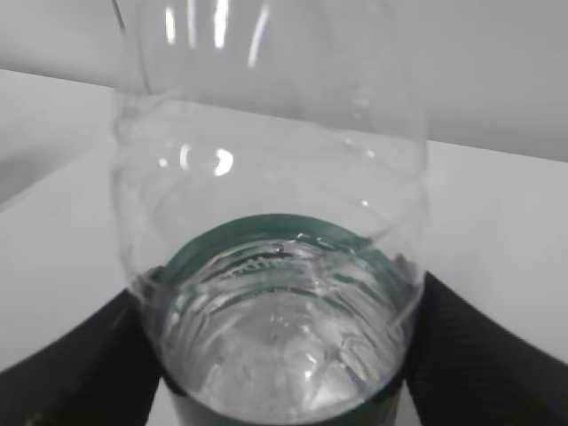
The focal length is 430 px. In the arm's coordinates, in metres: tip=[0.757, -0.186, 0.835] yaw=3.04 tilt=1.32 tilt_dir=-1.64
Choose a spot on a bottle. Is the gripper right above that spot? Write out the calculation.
Bottle: at (269, 161)
Spot straight below the gripper: (301, 406)
Error right in the image: about -0.015 m
Error up in the image: about 0.183 m
Image right, in the arm's axes = (cos(yaw), sin(yaw)) = (cos(3.04), sin(3.04)) = (-0.995, 0.101)
Image up, in the arm's axes = (-sin(yaw), cos(yaw)) = (-0.101, -0.995)
Move = error right * image right + error up * image up = -0.015 * (-0.995, 0.101) + 0.183 * (-0.101, -0.995) = (-0.004, -0.184) m
New position = tip + move = (0.757, -0.186) + (-0.004, -0.184) = (0.753, -0.370) m
Length of the move = sqrt((-0.004)^2 + (-0.184)^2) = 0.184 m
Lined up (within 0.02 m)? 0.184 >= 0.02, so no
